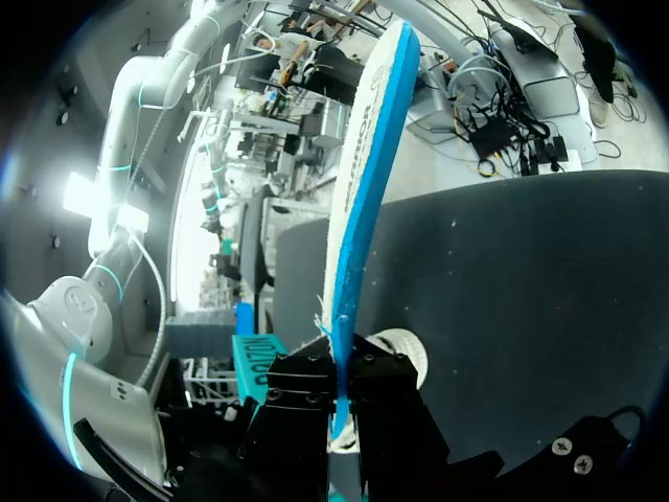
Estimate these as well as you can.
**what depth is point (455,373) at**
Relative to the camera, point (455,373) sits at a depth of 0.17 metres.

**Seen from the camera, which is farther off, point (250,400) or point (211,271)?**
Between point (250,400) and point (211,271), the object deeper in the scene is point (211,271).

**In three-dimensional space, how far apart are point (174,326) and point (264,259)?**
The estimated distance from point (264,259) to point (174,326) is 1.12 metres.

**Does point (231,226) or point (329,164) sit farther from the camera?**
Of point (231,226) and point (329,164), the one sitting further away is point (231,226).

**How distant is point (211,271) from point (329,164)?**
The Euclidean distance from point (329,164) to point (211,271) measures 4.06 metres.

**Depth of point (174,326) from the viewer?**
As far as I can tell, point (174,326) is 1.42 metres from the camera.

